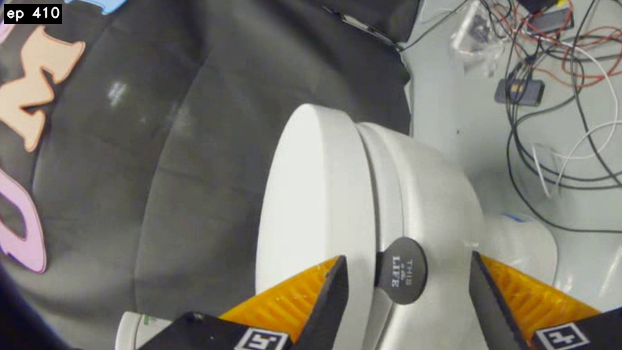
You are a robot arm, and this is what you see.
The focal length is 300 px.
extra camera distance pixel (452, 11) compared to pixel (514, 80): 24.5 centimetres
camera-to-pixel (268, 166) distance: 81.2 centimetres
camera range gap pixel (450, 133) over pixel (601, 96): 36.1 centimetres
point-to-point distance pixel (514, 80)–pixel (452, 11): 43.4 centimetres
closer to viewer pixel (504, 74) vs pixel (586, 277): pixel (586, 277)
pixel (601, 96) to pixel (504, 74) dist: 24.4 centimetres
